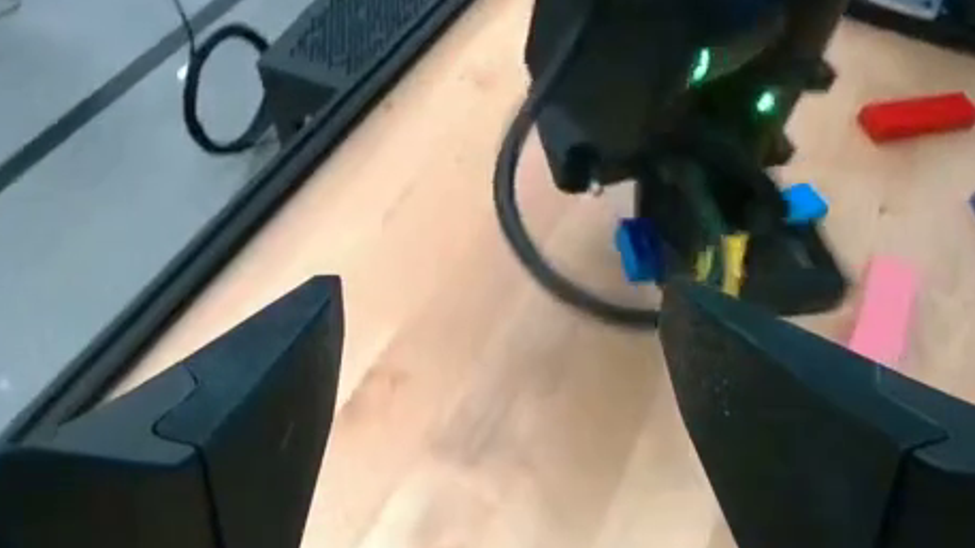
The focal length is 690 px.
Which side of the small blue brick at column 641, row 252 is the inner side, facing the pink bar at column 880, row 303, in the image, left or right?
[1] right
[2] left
[1]

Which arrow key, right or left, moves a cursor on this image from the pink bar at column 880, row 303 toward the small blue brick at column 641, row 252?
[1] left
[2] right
[1]

